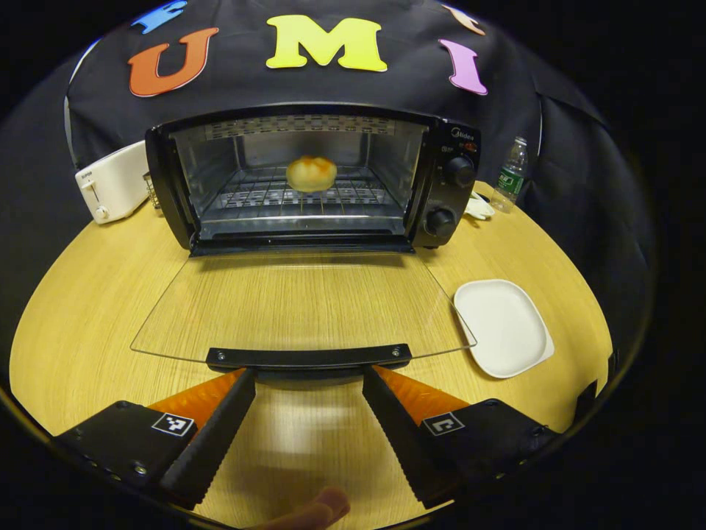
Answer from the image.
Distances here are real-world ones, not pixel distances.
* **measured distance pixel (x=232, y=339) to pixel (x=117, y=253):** 28.1cm.
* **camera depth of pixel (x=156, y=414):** 5.1cm.
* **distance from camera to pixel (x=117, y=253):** 22.7cm.
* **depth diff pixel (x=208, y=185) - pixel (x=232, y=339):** 5.8cm.
